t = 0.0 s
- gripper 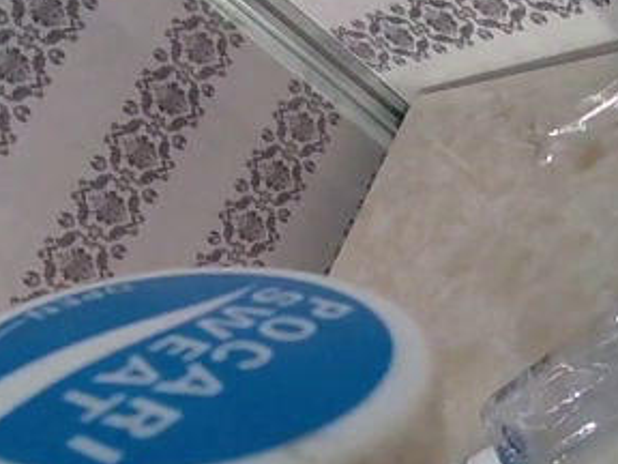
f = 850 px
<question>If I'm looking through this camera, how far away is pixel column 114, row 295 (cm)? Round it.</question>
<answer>8 centimetres.</answer>
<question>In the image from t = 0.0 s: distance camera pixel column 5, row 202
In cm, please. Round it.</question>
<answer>72 centimetres.</answer>
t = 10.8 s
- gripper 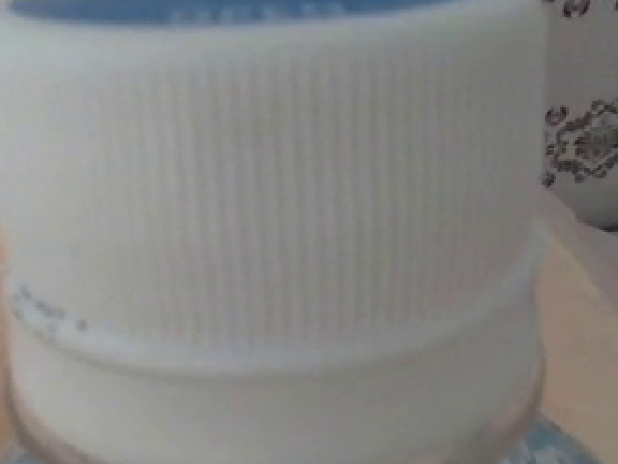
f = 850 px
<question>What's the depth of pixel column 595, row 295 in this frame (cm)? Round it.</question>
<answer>19 centimetres.</answer>
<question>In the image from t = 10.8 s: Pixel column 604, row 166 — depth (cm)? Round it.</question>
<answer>53 centimetres.</answer>
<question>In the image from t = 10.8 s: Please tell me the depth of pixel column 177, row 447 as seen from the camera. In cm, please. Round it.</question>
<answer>7 centimetres.</answer>
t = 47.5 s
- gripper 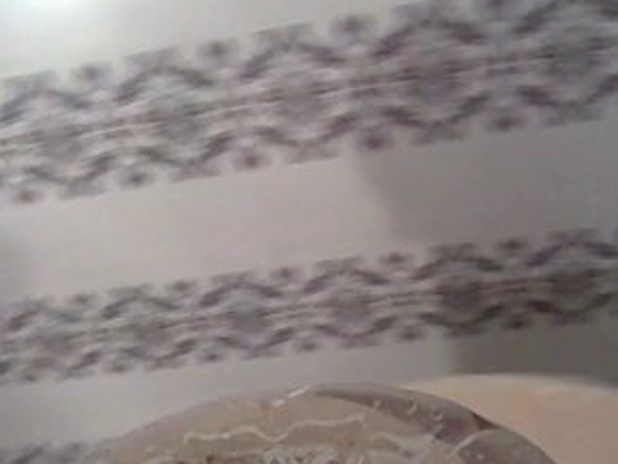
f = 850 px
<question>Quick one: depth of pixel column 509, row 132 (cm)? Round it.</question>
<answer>39 centimetres.</answer>
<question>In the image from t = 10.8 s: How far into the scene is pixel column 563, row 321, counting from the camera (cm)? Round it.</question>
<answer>19 centimetres.</answer>
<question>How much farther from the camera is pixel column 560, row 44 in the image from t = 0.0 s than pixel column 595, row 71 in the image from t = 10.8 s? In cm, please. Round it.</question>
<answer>24 centimetres.</answer>
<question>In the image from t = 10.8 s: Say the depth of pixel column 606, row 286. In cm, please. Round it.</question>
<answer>19 centimetres.</answer>
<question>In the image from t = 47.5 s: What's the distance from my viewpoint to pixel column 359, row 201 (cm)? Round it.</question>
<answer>42 centimetres.</answer>
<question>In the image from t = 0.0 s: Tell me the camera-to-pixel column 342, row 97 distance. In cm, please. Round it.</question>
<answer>89 centimetres.</answer>
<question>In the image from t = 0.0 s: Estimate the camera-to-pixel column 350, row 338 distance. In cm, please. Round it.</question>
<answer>7 centimetres.</answer>
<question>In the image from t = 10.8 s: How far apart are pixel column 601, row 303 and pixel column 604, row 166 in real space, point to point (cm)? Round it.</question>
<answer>37 centimetres.</answer>
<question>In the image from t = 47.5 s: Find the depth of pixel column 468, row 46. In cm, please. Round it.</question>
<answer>37 centimetres.</answer>
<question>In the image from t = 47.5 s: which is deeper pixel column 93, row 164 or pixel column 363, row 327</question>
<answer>Pixel column 363, row 327.</answer>
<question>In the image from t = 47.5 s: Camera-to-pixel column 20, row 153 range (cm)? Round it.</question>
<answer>41 centimetres.</answer>
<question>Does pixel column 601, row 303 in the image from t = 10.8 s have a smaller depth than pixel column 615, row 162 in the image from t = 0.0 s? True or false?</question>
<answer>True.</answer>
